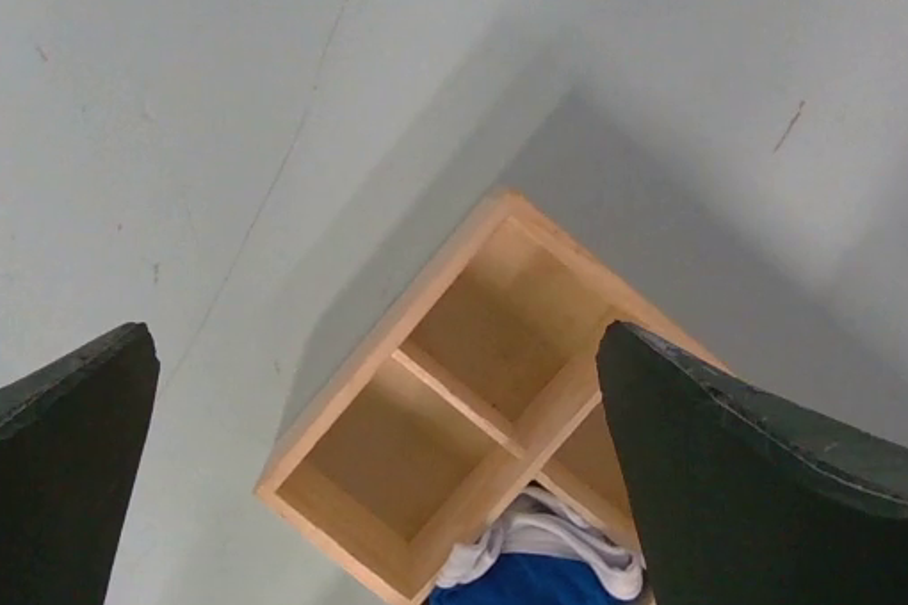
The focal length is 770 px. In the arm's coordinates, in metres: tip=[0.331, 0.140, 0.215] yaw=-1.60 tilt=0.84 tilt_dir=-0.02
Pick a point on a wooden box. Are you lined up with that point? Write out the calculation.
Wooden box: pixel (369, 479)
Going straight down, the gripper lands at: (383, 268)
Offset right in the image ≈ -0.006 m
Offset up in the image ≈ -0.098 m
Image right, in the arm's axes = (cos(yaw), sin(yaw)) = (cos(-1.60), sin(-1.60)) = (-0.029, -1.000)
Image up, in the arm's axes = (-sin(yaw), cos(yaw)) = (1.000, -0.029)
Move = offset right · image right + offset up · image up = -0.006 · (-0.029, -1.000) + (-0.098) · (1.000, -0.029) = (-0.098, 0.009) m
Goal = tip + move = (0.331, 0.140) + (-0.098, 0.009) = (0.233, 0.149) m
Distance to move = √((-0.098)² + 0.009²) = 0.098 m
Lined up (within 0.02 m)? 0.098 ≥ 0.02, so no
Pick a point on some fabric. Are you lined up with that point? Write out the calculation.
Fabric: pixel (536, 595)
Going straight down, the gripper lands at: (383, 268)
Offset right in the image ≈ 0.062 m
Offset up in the image ≈ -0.126 m
Image right, in the arm's axes = (cos(yaw), sin(yaw)) = (cos(-1.60), sin(-1.60)) = (-0.029, -1.000)
Image up, in the arm's axes = (-sin(yaw), cos(yaw)) = (1.000, -0.029)
Move = offset right · image right + offset up · image up = 0.062 · (-0.029, -1.000) + (-0.126) · (1.000, -0.029) = (-0.128, -0.058) m
Goal = tip + move = (0.331, 0.140) + (-0.128, -0.058) = (0.203, 0.082) m
Distance to move = √((-0.128)² + (-0.058)²) = 0.141 m
Lined up (within 0.02 m)? 0.141 ≥ 0.02, so no
